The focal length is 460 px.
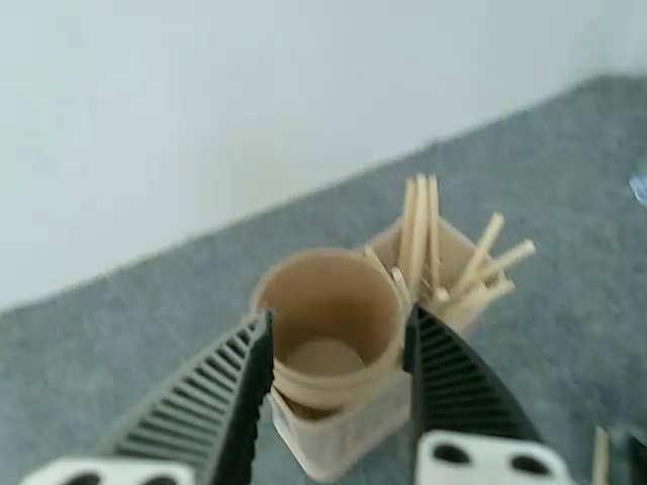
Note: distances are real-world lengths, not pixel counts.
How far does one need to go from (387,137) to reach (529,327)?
236mm

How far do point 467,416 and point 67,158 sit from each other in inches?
14.64

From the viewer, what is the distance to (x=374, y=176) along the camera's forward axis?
0.455m

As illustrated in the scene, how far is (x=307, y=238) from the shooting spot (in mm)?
429

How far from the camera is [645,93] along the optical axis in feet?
1.684

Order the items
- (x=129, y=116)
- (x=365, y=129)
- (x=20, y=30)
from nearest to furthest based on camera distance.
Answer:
1. (x=20, y=30)
2. (x=129, y=116)
3. (x=365, y=129)

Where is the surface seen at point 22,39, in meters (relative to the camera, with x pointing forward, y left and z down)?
(0.288, 0.182, -0.123)

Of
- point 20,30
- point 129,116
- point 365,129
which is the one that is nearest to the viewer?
point 20,30

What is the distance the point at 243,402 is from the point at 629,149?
1.710ft

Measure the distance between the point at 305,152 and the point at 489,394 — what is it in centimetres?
38.8

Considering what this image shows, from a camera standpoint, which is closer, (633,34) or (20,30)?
(20,30)

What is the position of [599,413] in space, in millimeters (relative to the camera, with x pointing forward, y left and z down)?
(343, -214, 132)

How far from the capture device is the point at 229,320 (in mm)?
384

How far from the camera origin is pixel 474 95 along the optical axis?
504 millimetres

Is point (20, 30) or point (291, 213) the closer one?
point (20, 30)

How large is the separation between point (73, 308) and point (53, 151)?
0.424 ft

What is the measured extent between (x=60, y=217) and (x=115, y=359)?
0.130m

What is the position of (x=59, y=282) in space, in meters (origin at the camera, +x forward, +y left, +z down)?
(0.417, 0.230, 0.041)

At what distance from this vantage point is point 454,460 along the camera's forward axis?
0.074 metres

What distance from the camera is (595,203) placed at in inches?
17.12

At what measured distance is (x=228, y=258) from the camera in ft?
1.370

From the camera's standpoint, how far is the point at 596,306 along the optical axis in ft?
1.259

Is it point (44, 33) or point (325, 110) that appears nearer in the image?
point (44, 33)
